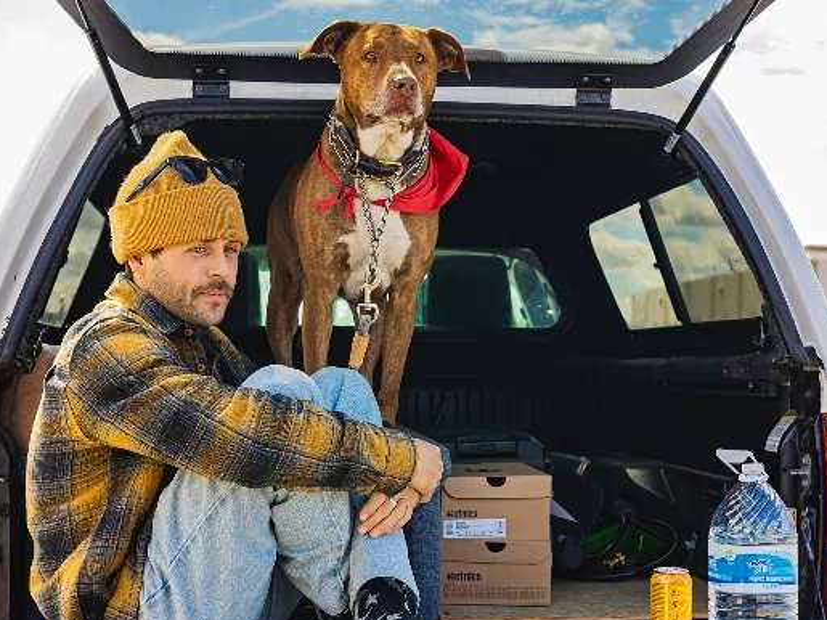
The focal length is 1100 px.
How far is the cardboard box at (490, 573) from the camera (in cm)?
314.6
